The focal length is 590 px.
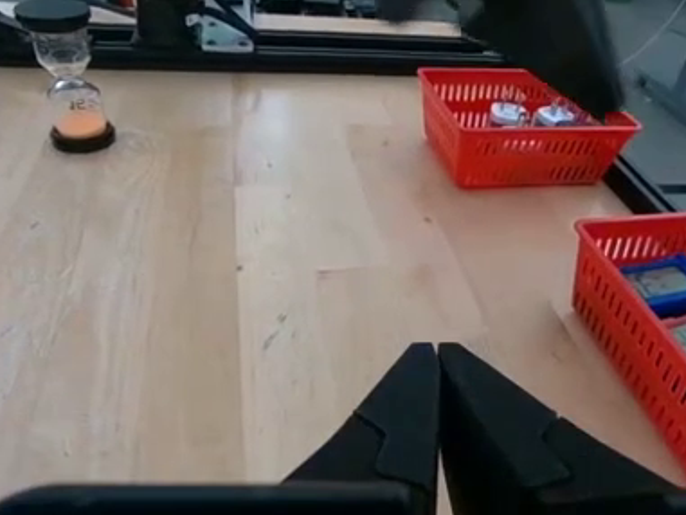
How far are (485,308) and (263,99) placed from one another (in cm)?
31.3

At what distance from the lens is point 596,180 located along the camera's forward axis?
1.543ft

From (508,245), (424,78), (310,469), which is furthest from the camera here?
(424,78)

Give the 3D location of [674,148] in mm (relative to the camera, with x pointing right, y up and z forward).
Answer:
(1389, 457, 2362)

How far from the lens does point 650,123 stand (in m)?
2.542

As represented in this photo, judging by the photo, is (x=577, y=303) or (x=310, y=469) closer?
(x=310, y=469)

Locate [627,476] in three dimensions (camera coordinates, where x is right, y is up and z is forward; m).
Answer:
(0.029, -0.022, 0.057)

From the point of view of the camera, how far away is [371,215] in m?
0.417

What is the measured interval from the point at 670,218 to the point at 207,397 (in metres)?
0.281

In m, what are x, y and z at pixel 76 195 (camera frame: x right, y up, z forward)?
(-0.182, 0.042, 0.411)

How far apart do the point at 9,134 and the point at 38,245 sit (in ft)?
0.502

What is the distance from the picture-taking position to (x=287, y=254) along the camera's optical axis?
376mm

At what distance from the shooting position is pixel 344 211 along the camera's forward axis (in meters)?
0.418

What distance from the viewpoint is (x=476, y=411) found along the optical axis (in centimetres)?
7.5

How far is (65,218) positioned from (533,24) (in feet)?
1.014

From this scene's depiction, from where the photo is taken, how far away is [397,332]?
1.080 feet

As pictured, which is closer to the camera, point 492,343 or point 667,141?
point 492,343

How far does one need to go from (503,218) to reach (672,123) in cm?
260.6

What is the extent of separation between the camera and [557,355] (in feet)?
1.064

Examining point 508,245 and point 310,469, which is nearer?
point 310,469

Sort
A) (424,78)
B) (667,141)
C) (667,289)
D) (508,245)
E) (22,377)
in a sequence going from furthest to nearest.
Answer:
(667,141) > (424,78) > (508,245) > (667,289) > (22,377)

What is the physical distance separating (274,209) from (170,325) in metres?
0.124

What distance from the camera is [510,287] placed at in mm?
367
